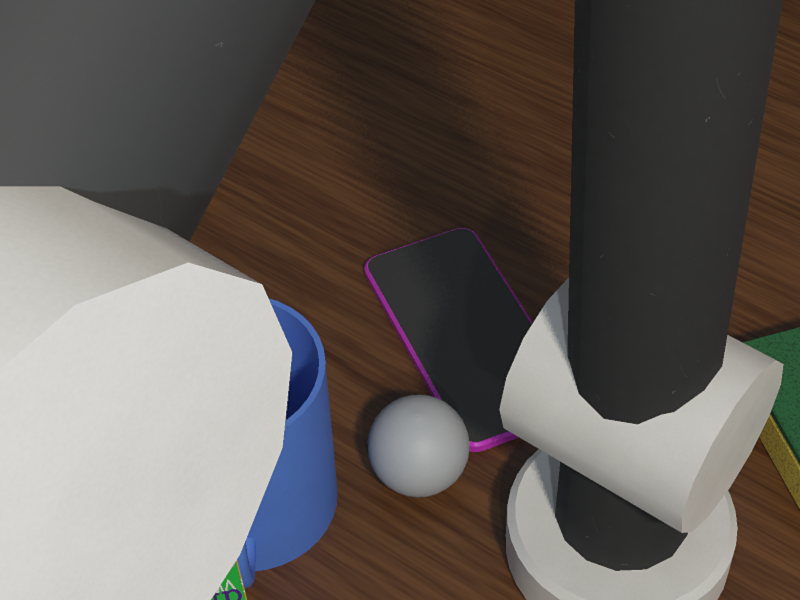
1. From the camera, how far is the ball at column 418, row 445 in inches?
31.4
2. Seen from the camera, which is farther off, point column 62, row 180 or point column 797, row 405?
point column 797, row 405
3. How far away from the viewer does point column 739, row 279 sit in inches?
36.6
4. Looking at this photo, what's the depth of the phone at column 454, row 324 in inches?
35.5
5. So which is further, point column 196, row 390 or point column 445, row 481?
point column 445, row 481
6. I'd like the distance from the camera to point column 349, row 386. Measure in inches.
34.8
